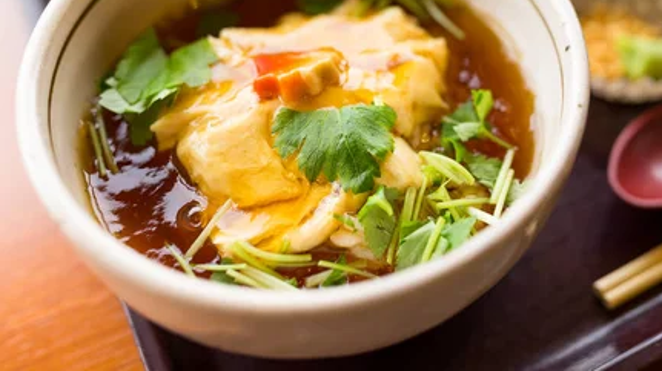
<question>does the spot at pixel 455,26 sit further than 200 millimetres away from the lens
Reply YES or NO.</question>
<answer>YES.</answer>
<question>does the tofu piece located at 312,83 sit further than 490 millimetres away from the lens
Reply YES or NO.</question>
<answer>NO.</answer>
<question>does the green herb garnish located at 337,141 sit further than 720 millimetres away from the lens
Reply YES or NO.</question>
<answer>NO.</answer>
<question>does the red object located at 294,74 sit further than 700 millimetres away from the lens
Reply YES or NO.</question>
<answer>NO.</answer>
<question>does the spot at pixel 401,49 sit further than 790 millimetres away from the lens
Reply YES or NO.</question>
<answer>NO.</answer>
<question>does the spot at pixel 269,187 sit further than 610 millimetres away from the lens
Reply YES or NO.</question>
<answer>NO.</answer>
